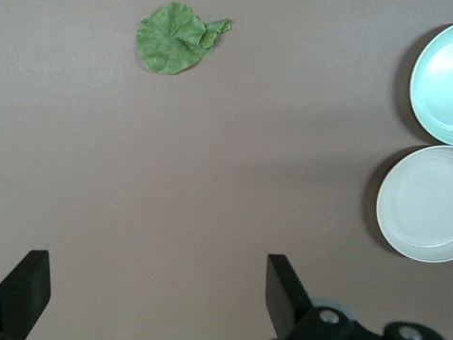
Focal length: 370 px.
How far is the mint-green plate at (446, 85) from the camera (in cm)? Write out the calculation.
Actual size ≈ 17.6 cm
Edges: (446, 29), (446, 143)
Size in pixels = 143 - 29 = 114 px
Depth = focal length × actual size / size in pixels = 370 × 17.6 / 114 = 57.1 cm
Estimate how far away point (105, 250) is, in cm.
64.7
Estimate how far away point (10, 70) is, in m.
0.61
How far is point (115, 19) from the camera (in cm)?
59.2
